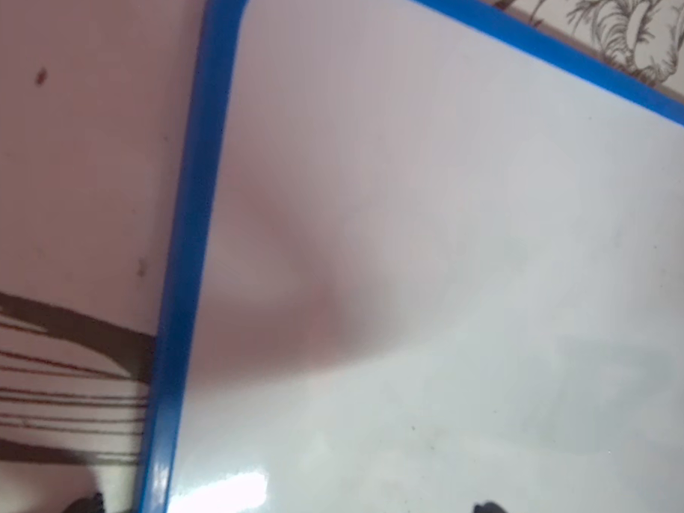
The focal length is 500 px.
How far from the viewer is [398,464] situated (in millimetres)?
130

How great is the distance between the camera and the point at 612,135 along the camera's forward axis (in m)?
0.152

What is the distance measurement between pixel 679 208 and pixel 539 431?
0.086m

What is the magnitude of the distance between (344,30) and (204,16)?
0.028m

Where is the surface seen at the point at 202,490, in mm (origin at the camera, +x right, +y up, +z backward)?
(-29, -44, -100)

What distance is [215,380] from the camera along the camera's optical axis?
0.096 m

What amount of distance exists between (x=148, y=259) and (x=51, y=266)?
15 mm

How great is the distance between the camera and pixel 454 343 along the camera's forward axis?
0.132m

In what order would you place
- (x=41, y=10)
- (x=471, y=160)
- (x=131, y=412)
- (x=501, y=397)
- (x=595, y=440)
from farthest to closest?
(x=595, y=440) → (x=501, y=397) → (x=471, y=160) → (x=131, y=412) → (x=41, y=10)

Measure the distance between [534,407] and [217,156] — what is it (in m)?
0.120

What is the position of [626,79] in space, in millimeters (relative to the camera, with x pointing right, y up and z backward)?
(80, 47, -152)

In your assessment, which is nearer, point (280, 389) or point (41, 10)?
point (41, 10)

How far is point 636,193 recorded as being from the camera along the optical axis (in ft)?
0.542

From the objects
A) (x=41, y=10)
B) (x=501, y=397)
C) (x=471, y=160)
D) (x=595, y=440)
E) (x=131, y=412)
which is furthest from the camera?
(x=595, y=440)

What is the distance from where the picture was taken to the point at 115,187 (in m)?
0.079

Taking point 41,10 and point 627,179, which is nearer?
point 41,10

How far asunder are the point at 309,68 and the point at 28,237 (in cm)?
5.6

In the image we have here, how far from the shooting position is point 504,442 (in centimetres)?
15.3

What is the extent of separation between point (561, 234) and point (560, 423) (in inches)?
2.30

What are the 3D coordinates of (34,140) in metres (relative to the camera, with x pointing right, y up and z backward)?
(-0.047, 0.016, -0.071)

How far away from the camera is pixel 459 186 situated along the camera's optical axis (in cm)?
12.2

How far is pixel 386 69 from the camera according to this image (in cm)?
10.4

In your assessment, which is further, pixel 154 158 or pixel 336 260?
pixel 336 260
